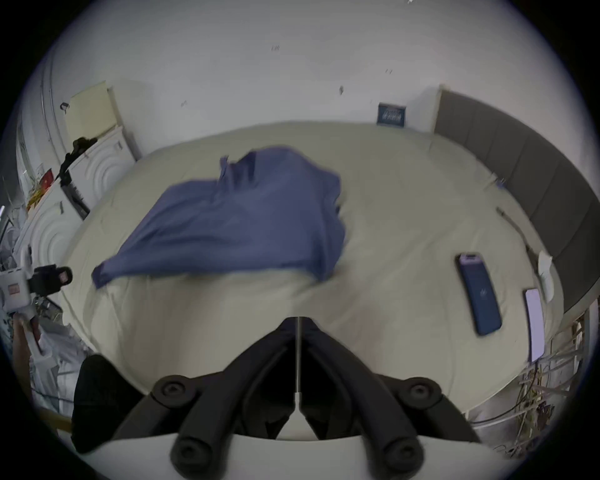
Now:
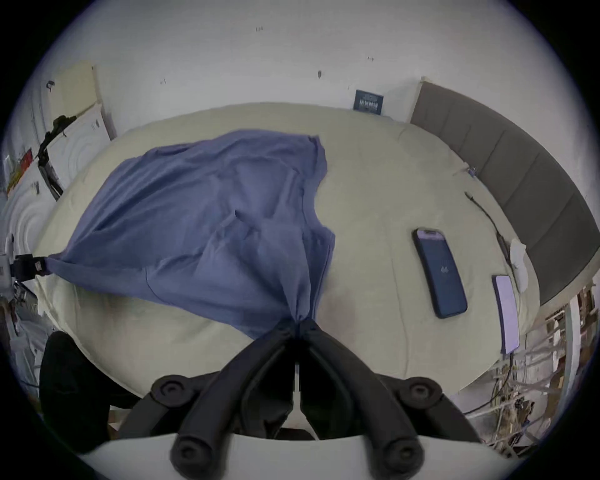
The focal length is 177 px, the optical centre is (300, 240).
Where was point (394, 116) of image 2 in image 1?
[418, 126]
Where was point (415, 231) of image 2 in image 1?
[458, 257]
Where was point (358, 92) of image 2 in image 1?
[381, 105]
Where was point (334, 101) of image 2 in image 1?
[357, 115]
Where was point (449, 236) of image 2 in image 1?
[486, 257]
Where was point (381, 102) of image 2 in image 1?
[403, 113]
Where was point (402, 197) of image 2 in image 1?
[443, 222]
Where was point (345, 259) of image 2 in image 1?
[402, 292]
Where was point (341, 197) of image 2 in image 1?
[391, 228]
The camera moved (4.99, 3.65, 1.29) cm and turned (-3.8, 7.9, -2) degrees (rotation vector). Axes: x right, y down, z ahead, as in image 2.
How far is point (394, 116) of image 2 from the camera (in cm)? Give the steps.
Same point in image 1: (418, 126)
Lens distortion: too large to triangulate
Depth ≈ 83.6 cm
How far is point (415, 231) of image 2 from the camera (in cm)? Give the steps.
Same point in image 1: (458, 257)
Lens distortion: too large to triangulate
Depth ≈ 25.5 cm
